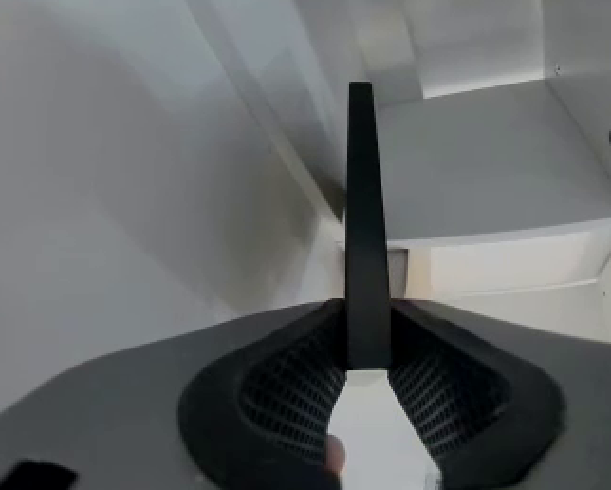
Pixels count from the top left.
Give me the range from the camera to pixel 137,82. About 10.2 centimeters
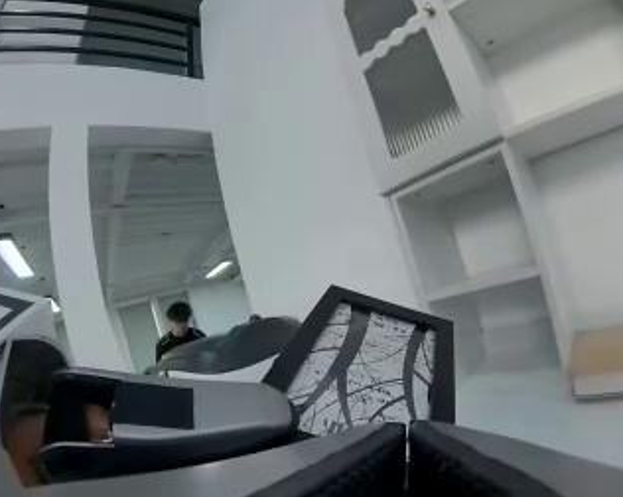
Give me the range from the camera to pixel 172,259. About 551.4 centimeters
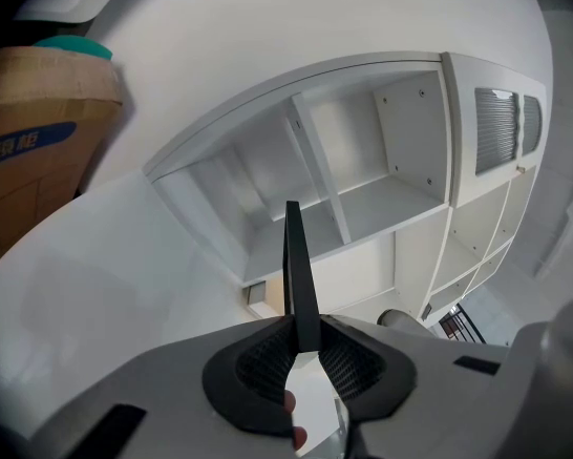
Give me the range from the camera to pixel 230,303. About 29.2 centimeters
